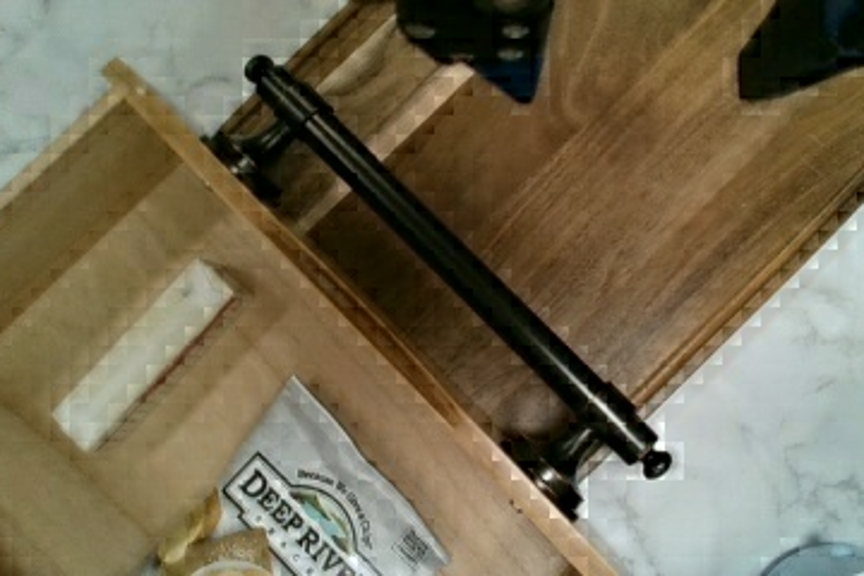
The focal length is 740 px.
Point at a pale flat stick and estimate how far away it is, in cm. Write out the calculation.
Position in the image: (142, 354)
Edge pixels: (68, 436), (218, 274)
Span in the image = √((218 − 68)² + (436 − 274)²) = 221 px
Real span ≈ 11.3 cm
Distance = focal length × real span / span in the image = 740 × 11.3 / 221 = 37.8 cm
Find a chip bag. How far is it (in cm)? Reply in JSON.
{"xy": [322, 510], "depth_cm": 38.6}
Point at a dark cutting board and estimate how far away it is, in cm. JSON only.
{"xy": [694, 205], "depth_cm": 44.5}
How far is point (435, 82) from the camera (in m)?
0.459
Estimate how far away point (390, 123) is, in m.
0.456
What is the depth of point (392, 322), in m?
0.437
